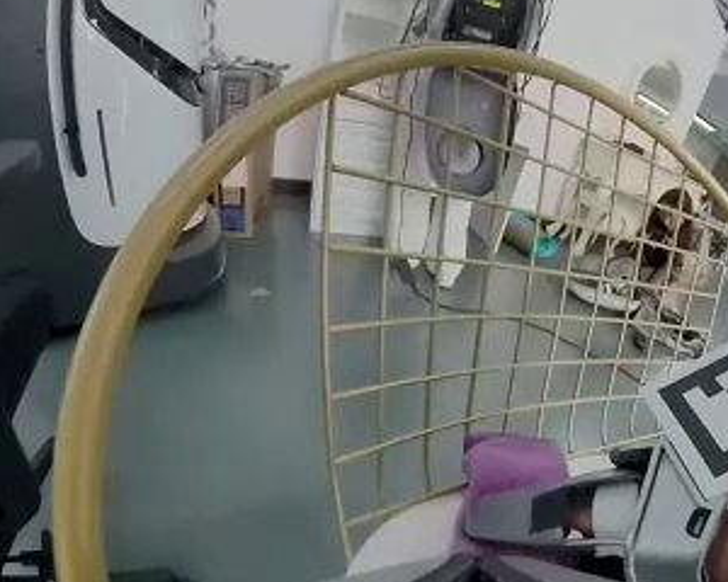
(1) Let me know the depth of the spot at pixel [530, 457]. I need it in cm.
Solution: 19.9
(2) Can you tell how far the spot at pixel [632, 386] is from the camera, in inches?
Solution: 41.5
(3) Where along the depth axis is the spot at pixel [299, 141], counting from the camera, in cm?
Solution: 205.3
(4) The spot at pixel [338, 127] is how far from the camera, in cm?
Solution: 153.2
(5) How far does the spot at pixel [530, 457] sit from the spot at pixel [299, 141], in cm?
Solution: 211.8
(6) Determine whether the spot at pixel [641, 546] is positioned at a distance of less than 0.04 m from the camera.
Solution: no
